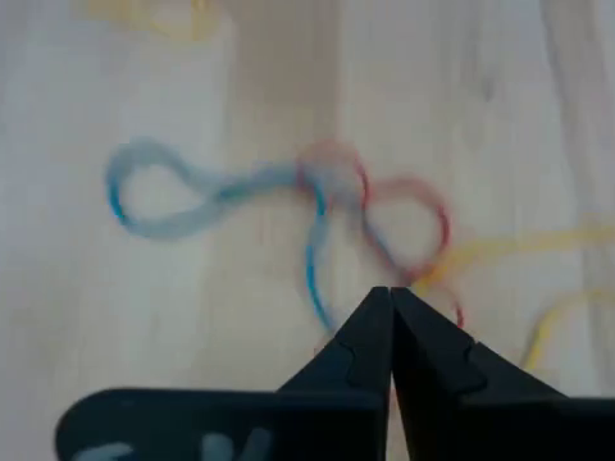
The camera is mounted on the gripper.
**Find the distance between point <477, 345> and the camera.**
Depth: 7.0 cm.

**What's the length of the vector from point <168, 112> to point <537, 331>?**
I get 16.2 cm.

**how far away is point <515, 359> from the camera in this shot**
Maybe 13.4 cm.

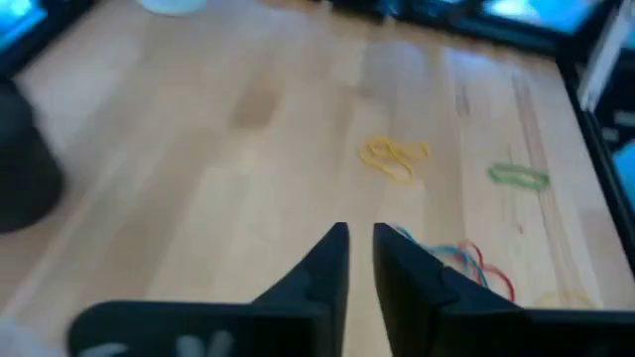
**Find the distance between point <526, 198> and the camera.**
Depth: 37.5 cm.

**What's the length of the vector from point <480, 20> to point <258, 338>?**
I get 65.0 cm.

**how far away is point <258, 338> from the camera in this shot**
Maybe 3.6 cm.

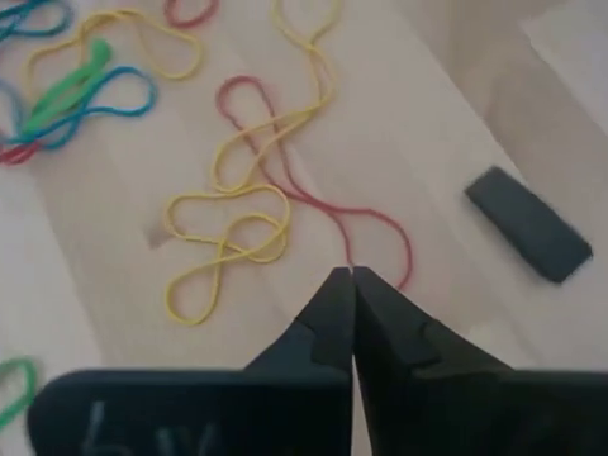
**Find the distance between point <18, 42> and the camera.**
Depth: 26.2 cm.

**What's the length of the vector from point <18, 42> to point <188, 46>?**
I get 11.5 cm.

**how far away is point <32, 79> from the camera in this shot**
Maybe 25.5 cm.

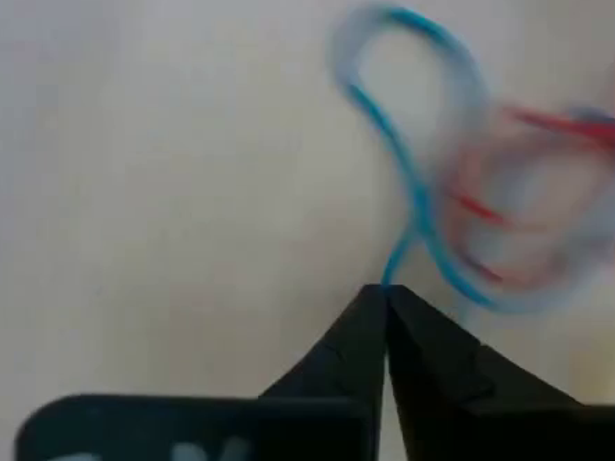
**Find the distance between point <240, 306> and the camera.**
Depth: 11.1 cm.

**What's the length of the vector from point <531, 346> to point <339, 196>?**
I get 5.9 cm.

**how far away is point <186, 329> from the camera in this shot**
Maybe 11.1 cm.

